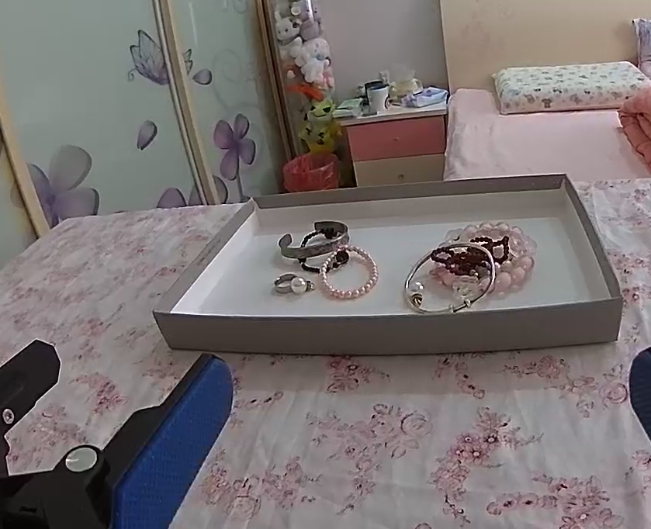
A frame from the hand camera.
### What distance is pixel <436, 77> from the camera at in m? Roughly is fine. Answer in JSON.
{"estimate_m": 2.1}

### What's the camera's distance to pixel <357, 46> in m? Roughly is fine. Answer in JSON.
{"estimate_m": 2.2}

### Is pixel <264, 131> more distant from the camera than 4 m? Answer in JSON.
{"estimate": false}

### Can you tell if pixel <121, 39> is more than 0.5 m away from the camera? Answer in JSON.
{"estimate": true}

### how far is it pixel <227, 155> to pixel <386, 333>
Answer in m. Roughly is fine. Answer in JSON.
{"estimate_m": 1.8}

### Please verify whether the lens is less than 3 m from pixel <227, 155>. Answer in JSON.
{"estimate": true}

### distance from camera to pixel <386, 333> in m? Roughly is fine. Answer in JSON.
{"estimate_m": 0.3}

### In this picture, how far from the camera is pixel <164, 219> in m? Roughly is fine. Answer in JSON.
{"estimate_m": 0.6}

